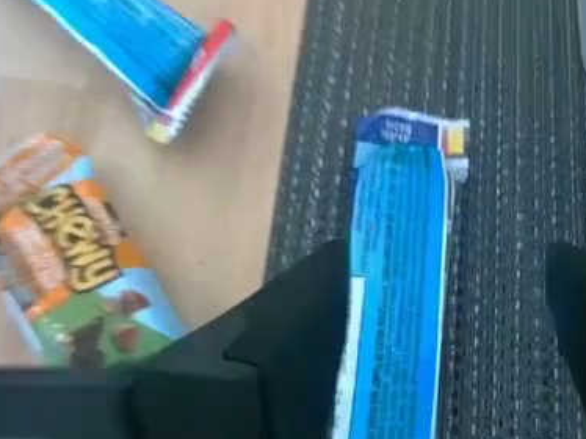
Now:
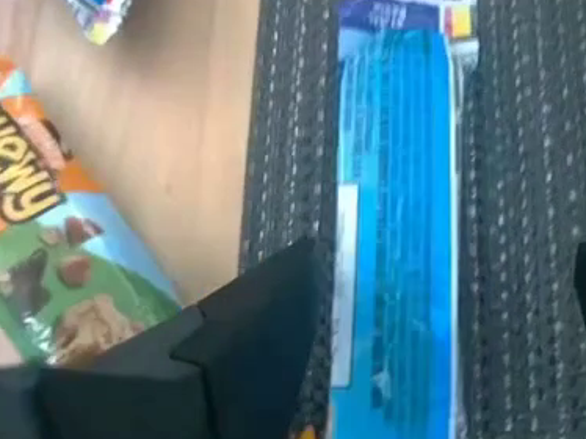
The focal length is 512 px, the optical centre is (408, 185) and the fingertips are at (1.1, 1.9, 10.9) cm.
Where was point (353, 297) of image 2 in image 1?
[355, 373]
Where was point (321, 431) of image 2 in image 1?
out of view
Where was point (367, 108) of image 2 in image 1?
[376, 211]
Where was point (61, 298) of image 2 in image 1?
[113, 361]
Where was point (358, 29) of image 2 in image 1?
[372, 142]
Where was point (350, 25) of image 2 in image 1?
[365, 139]
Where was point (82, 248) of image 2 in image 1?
[133, 318]
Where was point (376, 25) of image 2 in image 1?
[387, 140]
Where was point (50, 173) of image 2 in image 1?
[111, 250]
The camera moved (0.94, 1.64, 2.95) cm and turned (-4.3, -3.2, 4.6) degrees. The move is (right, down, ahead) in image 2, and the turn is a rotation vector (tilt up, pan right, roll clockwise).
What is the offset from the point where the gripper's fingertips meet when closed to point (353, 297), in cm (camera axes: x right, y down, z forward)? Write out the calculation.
In image 1: (355, 373)
Lens distortion: small
Without the rotation = (355, 373) rotated by (4.3, 3.2, -4.6) degrees = (398, 332)
Shift in x = 398 - 353 = 45 px
Pixels from centre = 398 - 408 = -10 px
Depth = (focal length × move right - pixels from centre × move ahead) / shift = (512 × 0.94 - (-10) × 2.95) / 45 = (481.28 - (-29.5)) / 45 = 510.78 / 45 = 11.4 cm
Right of the camera = (x - centre x) × depth / focal length = (353 - 408) × 11.4 / 512 = -1.2 cm
Down from the camera = (y - centre y) × depth / focal length = (297 - 185) × 11.4 / 512 = 2.5 cm
From the fingertips = (right, down, depth) - fingertips = (-1.2, 2.5, 11.4) - (1.1, 1.9, 10.9) = (-2.3, 0.6, 0.5) cm
Between the fingers? maybe
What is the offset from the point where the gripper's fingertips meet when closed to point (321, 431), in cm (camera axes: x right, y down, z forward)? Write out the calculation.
In image 1: out of view, so can't triangulate
Depth by eye ≈ 11.5 cm
Right of the camera = (x - centre x) × depth / focal length = (321 - 408) × 11.5 / 512 = -2.0 cm
Down from the camera = (y - centre y) × depth / focal length = (431 - 185) × 11.5 / 512 = 5.5 cm
From the fingertips = (right, down, depth) - fingertips = (-2.0, 5.5, 11.5) - (1.1, 1.9, 10.9) = (-3.1, 3.6, 0.6) cm
Between the fingers? no
